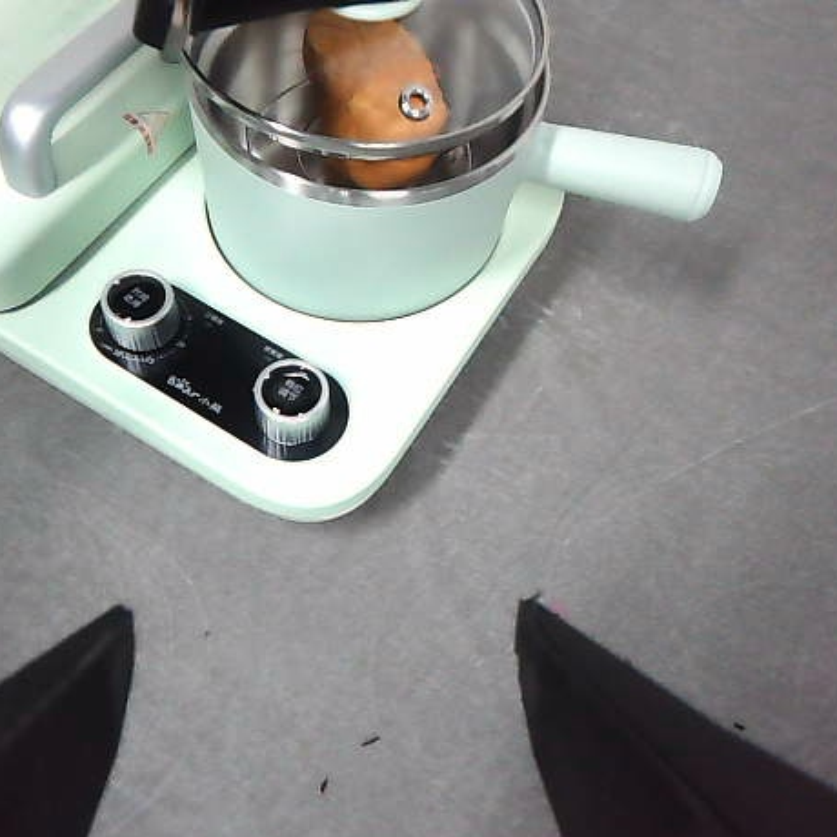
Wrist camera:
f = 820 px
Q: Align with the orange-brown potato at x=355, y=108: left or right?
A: right
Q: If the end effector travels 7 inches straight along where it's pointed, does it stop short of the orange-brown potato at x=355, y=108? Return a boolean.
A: true
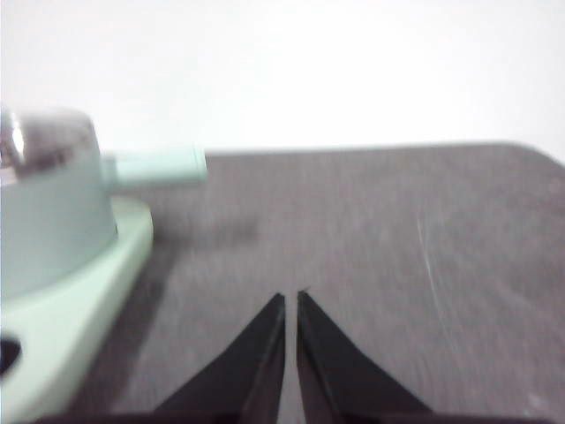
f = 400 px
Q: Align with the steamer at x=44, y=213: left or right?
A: left
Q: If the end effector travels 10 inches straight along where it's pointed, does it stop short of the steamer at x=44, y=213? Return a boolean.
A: false
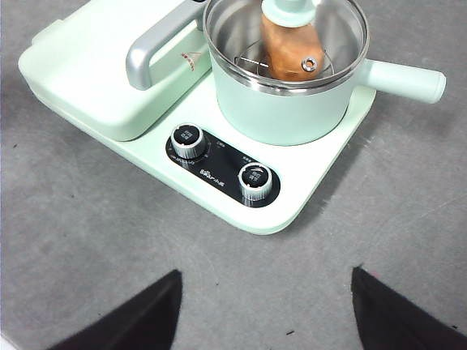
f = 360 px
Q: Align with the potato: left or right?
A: right
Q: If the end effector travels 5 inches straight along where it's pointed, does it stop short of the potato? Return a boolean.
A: true
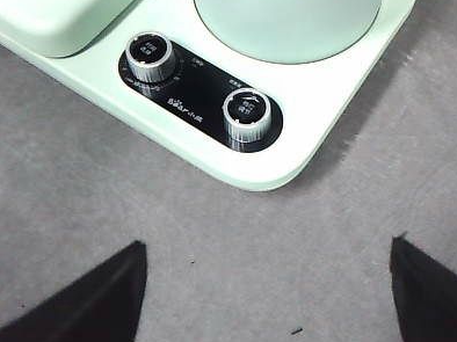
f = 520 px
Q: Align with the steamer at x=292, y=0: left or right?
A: right
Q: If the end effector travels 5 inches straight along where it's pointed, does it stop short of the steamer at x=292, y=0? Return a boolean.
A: true
